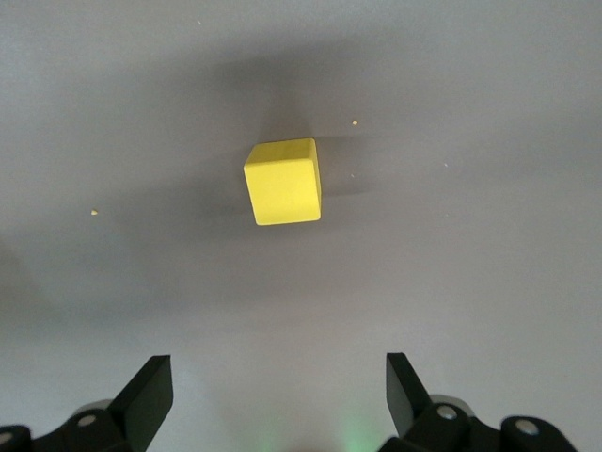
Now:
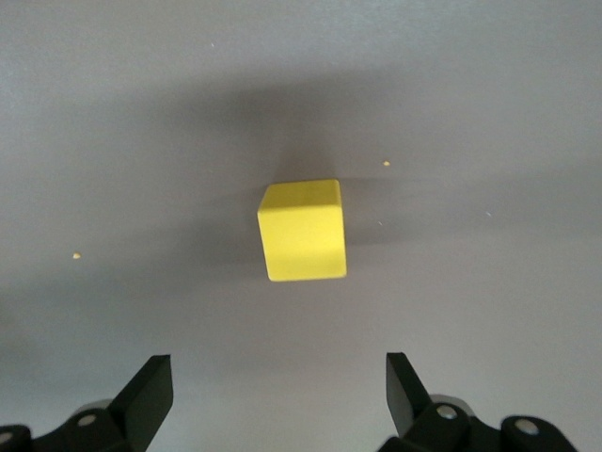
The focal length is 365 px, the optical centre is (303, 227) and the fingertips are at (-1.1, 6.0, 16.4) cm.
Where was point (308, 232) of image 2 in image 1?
[287, 183]
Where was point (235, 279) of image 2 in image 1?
[230, 227]
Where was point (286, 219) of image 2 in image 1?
[268, 173]
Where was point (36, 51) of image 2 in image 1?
[49, 33]
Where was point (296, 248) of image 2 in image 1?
[278, 197]
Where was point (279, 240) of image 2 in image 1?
[263, 191]
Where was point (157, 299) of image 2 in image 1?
[165, 248]
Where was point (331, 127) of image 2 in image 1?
[307, 92]
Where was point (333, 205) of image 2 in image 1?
[307, 159]
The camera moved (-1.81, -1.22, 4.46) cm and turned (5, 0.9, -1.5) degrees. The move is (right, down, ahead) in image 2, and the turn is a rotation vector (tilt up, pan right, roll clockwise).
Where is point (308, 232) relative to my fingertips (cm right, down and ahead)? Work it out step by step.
Same point in image 1: (287, 183)
Lens distortion: small
Without the rotation = (287, 183) rotated by (-5, -0.9, 1.5) degrees = (282, 215)
Parallax in x = 282 - 308 = -26 px
Pixels from centre = 282 - 303 = -21 px
Depth = (focal length * move right - pixels from centre * move ahead) / parallax = (365 * (-1.81) - (-21) * 4.46) / (-26) = (-660.65 - (-93.66)) / (-26) = -566.99 / (-26) = 21.8 cm
Right of the camera = (x - centre x) * depth / focal length = (308 - 303) * 21.8 / 365 = 0.3 cm
Down from the camera = (y - centre y) * depth / focal length = (232 - 227) * 21.8 / 365 = 0.3 cm
From the fingertips = (right, down, depth) - fingertips = (0.3, 0.3, 21.8) - (-1.1, 6.0, 16.4) = (1.4, -5.7, 5.4) cm
Would closing now pinch that exact spot? no
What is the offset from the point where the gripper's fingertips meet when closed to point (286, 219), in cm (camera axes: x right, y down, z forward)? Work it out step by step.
Same point in image 1: (268, 173)
Lens distortion: small
Without the rotation = (268, 173) rotated by (-5, -0.9, 1.5) degrees = (264, 204)
Parallax in x = 264 - 286 = -22 px
Pixels from centre = 264 - 303 = -39 px
Depth = (focal length * move right - pixels from centre * move ahead) / parallax = (365 * (-1.81) - (-39) * 4.46) / (-22) = (-660.65 - (-173.94)) / (-22) = -486.71 / (-22) = 22.1 cm
Right of the camera = (x - centre x) * depth / focal length = (286 - 303) * 22.1 / 365 = -1.0 cm
Down from the camera = (y - centre y) * depth / focal length = (219 - 227) * 22.1 / 365 = -0.5 cm
From the fingertips = (right, down, depth) - fingertips = (-1.0, -0.5, 22.1) - (-1.1, 6.0, 16.4) = (0.1, -6.5, 5.7) cm
Would closing now pinch that exact spot? no
